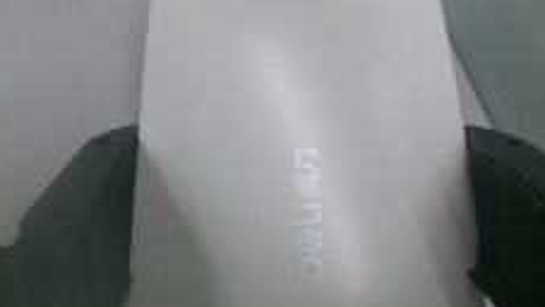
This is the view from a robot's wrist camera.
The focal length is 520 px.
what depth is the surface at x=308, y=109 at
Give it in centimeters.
8.9 cm
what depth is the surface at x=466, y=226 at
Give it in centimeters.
8.8 cm
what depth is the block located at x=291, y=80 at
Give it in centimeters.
9.0 cm
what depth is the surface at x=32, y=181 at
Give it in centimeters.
12.2 cm
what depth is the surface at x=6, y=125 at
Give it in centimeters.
12.7 cm
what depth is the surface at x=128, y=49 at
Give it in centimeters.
13.6 cm
